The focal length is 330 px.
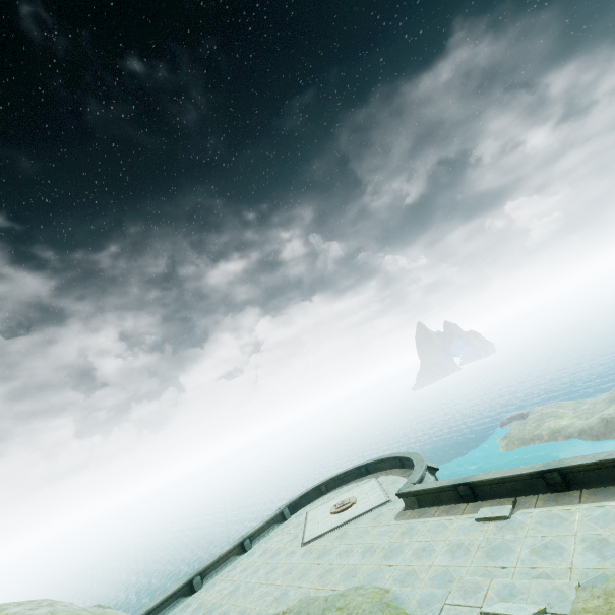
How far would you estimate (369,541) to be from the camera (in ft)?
51.1

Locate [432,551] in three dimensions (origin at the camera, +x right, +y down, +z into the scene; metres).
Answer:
(4.73, 9.32, 12.54)

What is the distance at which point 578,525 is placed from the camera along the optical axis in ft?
34.1

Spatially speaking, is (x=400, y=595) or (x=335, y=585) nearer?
(x=400, y=595)

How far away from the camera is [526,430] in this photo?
1897 inches

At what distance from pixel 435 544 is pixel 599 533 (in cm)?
545

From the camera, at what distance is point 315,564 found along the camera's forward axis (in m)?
15.8

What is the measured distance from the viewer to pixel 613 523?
9840mm

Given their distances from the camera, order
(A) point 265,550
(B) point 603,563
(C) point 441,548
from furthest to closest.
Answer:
(A) point 265,550 > (C) point 441,548 > (B) point 603,563

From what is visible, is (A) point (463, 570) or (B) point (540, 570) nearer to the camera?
(B) point (540, 570)

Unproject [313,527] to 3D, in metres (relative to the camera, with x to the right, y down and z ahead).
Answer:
(0.34, 13.80, 20.46)

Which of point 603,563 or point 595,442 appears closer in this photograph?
point 603,563

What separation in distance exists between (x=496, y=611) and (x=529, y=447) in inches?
1847

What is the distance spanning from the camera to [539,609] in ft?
25.7

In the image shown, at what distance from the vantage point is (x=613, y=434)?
122 feet

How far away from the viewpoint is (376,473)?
2582 cm

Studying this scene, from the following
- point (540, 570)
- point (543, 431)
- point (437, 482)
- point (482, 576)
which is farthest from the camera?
point (543, 431)

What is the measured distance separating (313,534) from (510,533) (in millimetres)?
11729

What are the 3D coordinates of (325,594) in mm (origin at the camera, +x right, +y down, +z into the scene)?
(702, 11429, 13026)

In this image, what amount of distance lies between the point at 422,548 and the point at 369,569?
2.31 meters

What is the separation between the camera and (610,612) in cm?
674

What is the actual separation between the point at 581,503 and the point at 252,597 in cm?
1454

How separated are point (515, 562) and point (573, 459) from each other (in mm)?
4787
